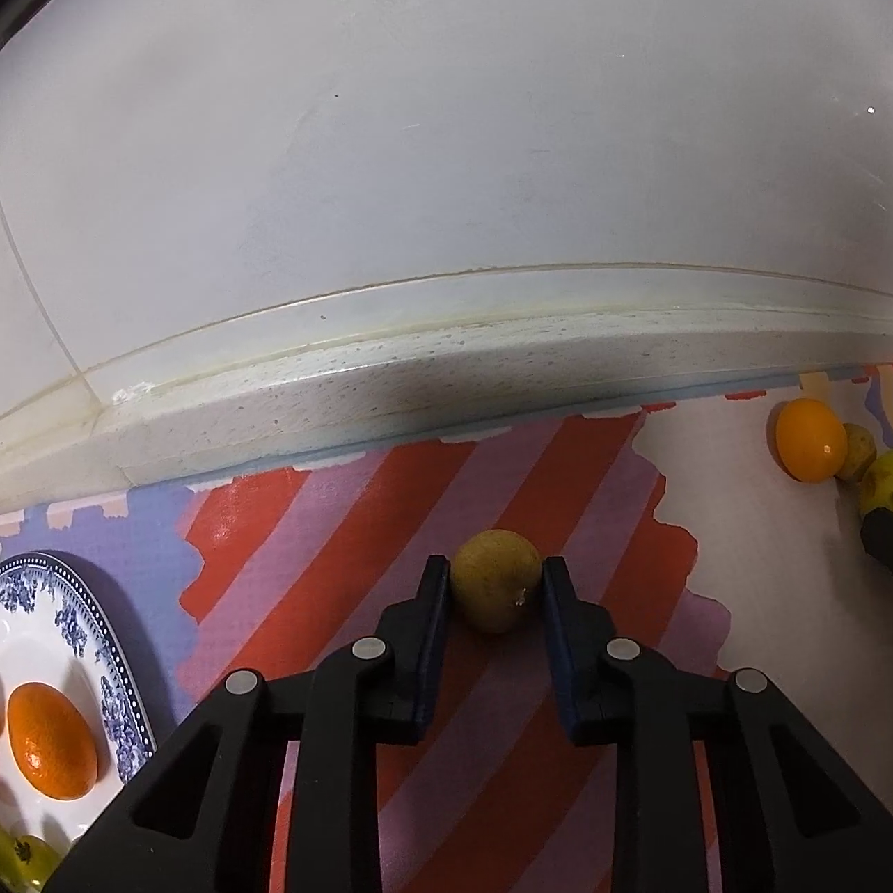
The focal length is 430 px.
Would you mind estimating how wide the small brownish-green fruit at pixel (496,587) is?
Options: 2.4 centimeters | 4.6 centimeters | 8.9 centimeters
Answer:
2.4 centimeters
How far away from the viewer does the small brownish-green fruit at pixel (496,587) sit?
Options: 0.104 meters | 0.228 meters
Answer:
0.104 meters
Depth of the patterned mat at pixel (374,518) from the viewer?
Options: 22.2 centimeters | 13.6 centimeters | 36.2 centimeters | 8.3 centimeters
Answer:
13.6 centimeters
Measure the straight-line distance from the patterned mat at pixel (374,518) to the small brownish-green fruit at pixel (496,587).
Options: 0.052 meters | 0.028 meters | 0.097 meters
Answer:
0.052 meters
